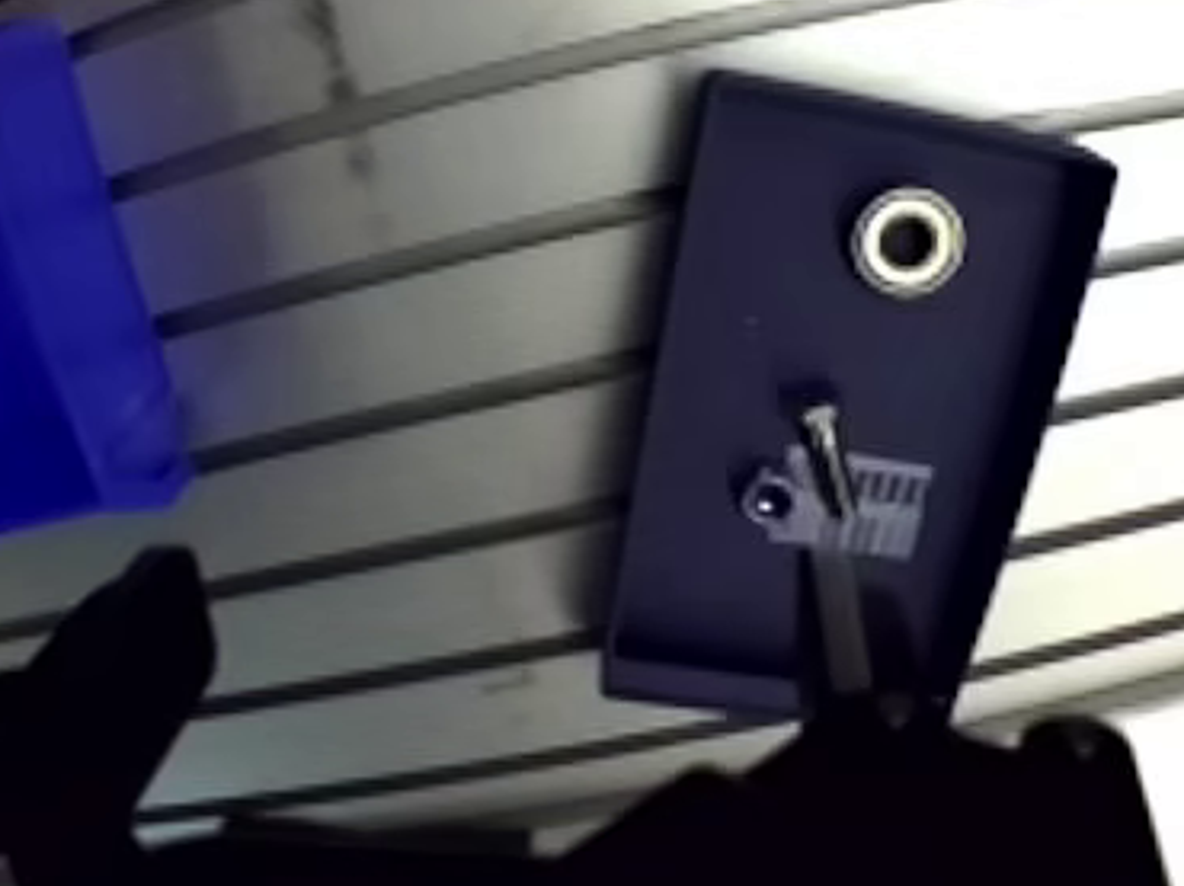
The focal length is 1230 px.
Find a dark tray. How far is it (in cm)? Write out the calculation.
Location: (939, 363)
Edges: (654, 381), (1035, 448)
Apparent span = √((1035 - 654)² + (448 - 381)²) = 387 px
True span ≈ 12.6 cm
Depth = focal length · true span / apparent span = 1230 · 12.6 / 387 = 40.0 cm
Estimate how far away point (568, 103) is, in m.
0.363
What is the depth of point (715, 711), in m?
0.419
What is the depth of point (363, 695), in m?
0.445
